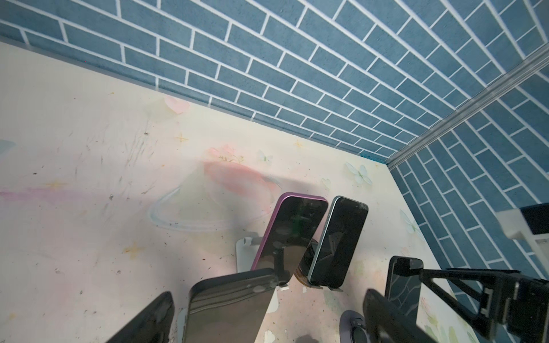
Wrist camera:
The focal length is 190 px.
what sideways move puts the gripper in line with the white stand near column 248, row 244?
left: 33 millimeters
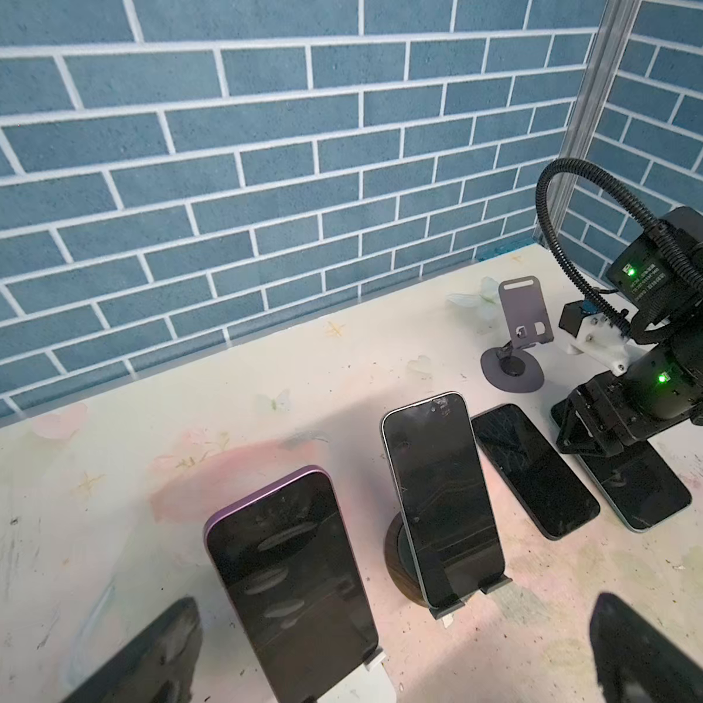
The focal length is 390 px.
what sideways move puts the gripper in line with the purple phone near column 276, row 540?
left: 65 millimeters
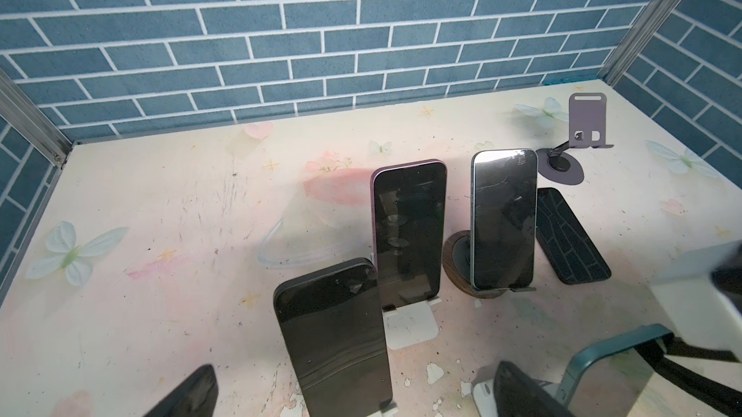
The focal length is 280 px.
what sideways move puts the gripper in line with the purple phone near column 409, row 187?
right: 49 millimeters
